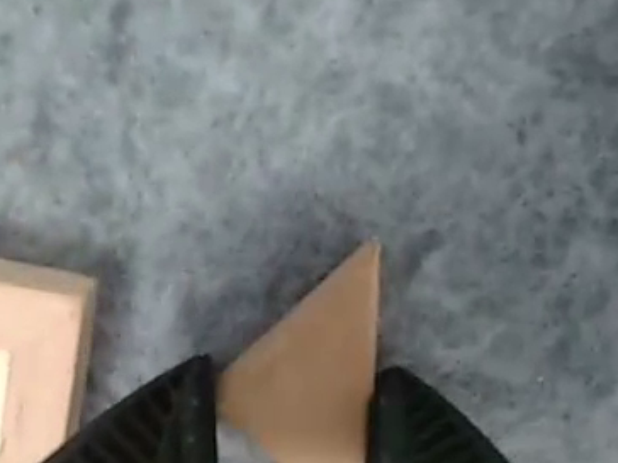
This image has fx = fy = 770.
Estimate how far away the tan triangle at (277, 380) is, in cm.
11.7
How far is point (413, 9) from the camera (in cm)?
10.4
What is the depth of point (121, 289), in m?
0.118
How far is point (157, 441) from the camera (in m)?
0.105
